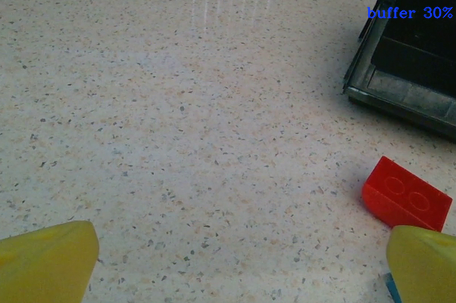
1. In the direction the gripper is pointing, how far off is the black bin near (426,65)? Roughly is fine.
252 mm.
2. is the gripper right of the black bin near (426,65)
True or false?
False.
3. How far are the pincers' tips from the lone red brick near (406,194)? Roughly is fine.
137 mm.
